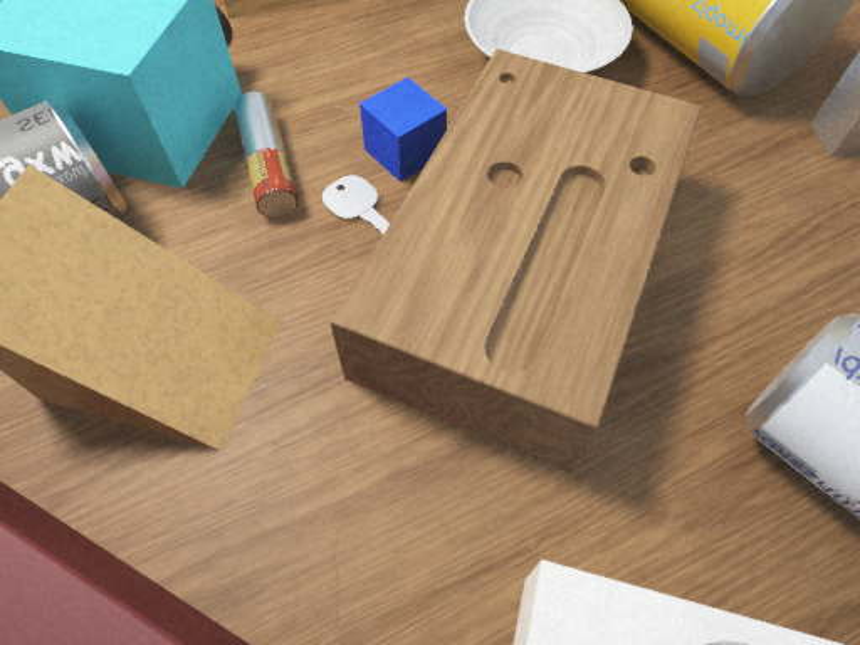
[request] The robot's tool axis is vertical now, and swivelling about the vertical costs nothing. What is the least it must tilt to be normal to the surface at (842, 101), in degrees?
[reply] 90
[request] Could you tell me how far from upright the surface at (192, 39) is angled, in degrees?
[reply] 0
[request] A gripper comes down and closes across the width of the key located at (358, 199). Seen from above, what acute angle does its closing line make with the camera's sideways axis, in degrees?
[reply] 42
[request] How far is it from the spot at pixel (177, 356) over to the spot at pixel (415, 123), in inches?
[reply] 6
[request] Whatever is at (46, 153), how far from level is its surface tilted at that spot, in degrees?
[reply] 32
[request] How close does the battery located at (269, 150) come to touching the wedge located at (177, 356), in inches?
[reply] 2
